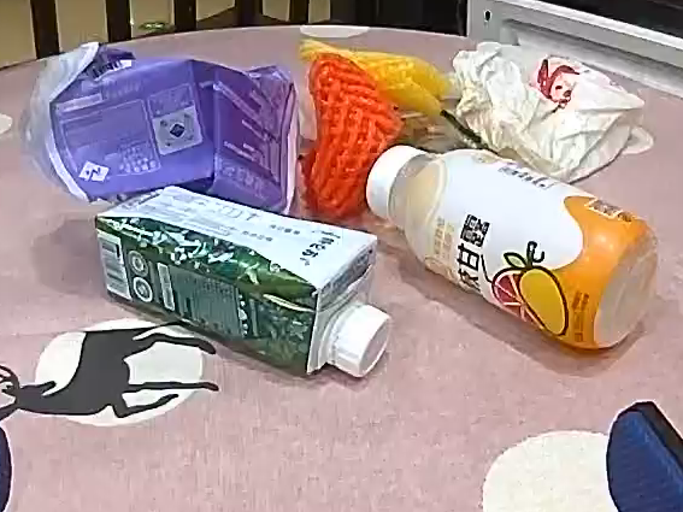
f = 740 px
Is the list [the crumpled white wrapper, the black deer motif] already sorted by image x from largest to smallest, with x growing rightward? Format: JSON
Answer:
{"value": "yes"}
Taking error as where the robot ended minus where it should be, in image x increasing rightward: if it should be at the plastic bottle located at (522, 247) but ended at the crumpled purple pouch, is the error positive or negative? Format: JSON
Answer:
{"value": "negative"}
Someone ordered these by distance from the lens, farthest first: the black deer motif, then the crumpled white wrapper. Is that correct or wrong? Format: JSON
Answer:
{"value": "wrong"}
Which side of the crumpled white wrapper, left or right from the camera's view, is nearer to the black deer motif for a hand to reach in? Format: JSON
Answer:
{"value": "left"}
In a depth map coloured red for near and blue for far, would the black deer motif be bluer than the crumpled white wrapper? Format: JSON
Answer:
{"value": "no"}
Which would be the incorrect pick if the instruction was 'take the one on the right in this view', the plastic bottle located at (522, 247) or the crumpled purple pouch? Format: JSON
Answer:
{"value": "the crumpled purple pouch"}
